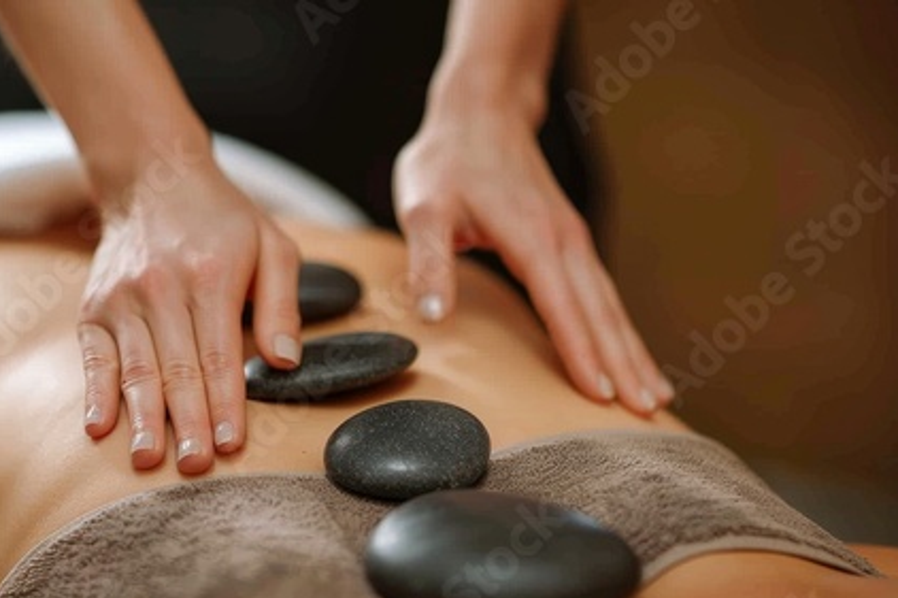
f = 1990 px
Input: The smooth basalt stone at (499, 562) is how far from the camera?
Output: About 59.8 centimetres.
